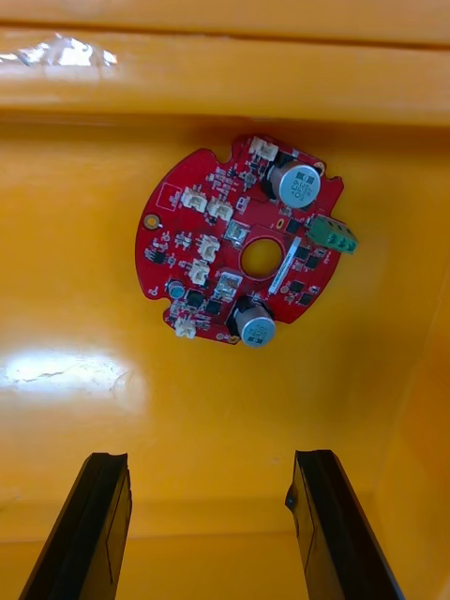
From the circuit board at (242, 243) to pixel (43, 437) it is 6.4 in.
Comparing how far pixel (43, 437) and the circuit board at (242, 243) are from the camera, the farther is pixel (43, 437).
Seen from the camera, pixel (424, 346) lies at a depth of 7.7 in.
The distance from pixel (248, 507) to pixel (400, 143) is 9.2 in.
